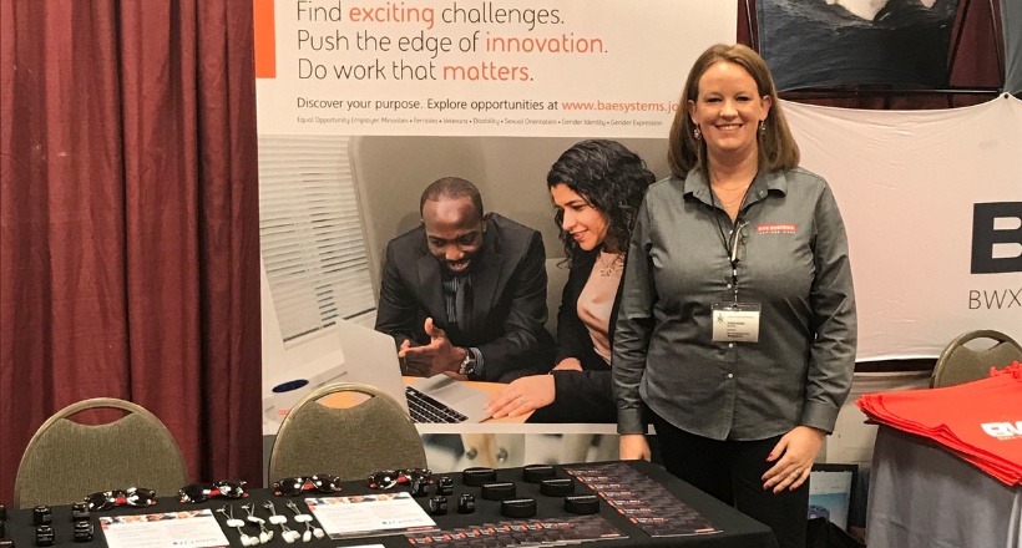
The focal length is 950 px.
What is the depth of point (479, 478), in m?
1.87
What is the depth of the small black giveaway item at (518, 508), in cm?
169.1
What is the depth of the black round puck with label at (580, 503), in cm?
171.7
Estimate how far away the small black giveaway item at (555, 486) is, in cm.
182.1
